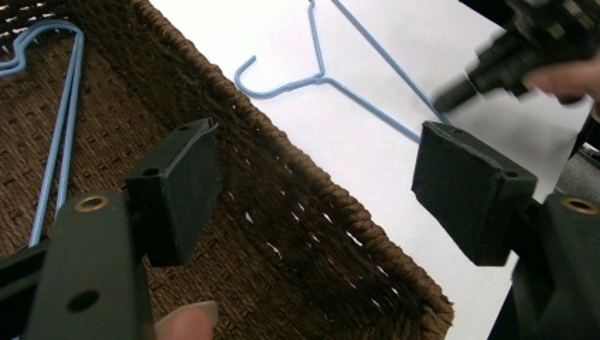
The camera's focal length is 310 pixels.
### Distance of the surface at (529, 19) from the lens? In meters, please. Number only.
0.253

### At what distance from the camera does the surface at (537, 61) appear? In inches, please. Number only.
10.5

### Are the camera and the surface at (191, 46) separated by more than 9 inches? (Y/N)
N

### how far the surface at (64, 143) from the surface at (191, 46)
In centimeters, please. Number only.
14.6

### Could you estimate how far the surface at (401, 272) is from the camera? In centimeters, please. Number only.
11.7

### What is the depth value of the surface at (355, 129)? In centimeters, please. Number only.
31.5

